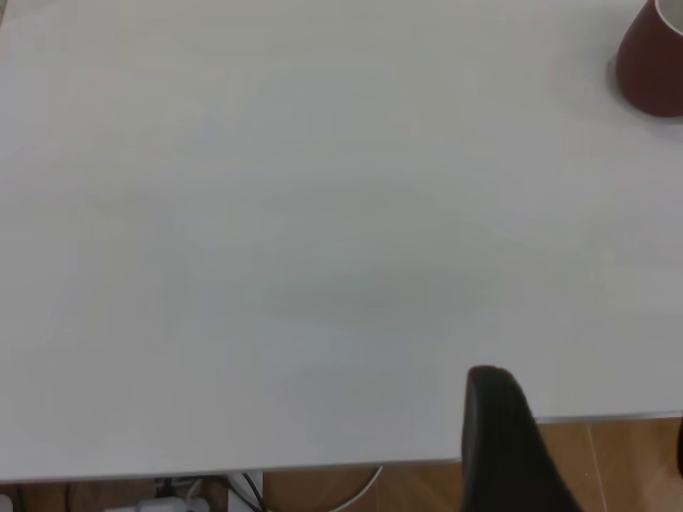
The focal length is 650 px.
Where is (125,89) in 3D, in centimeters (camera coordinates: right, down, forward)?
(-19.4, -15.2, 57.3)

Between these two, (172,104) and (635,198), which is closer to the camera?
(635,198)

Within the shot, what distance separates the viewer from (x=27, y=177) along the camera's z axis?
53.7 cm

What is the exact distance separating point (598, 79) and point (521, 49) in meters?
0.07

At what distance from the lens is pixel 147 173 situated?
1.759ft

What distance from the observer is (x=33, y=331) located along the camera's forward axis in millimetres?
481

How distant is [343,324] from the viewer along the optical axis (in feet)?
1.56

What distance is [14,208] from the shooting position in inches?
20.69

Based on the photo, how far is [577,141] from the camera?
1.770 feet

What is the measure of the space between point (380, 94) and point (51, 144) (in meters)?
0.28

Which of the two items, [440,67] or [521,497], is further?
[440,67]

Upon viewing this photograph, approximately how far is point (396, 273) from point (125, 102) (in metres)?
0.28

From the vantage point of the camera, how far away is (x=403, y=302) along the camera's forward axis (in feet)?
1.58

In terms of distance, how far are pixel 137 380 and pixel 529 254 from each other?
0.989ft

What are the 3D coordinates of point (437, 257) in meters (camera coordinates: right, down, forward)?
(0.067, -0.005, 0.497)

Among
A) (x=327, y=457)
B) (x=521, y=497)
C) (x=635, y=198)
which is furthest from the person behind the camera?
(x=635, y=198)

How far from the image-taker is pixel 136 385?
18.19 inches

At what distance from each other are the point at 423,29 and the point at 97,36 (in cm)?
29.5

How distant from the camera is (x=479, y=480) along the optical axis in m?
0.09

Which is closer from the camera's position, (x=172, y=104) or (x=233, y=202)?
(x=233, y=202)

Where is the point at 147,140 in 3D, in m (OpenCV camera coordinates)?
(-0.168, -0.104, 0.550)

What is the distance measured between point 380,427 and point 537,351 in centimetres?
12.3

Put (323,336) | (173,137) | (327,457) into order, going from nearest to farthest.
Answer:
(327,457) → (323,336) → (173,137)
